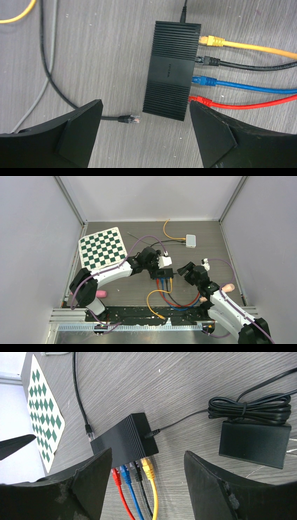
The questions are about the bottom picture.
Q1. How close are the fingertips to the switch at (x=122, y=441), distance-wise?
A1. about 97 mm

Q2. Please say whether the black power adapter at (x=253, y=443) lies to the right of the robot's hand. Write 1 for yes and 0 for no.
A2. 1

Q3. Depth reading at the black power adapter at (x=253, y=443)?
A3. about 126 mm

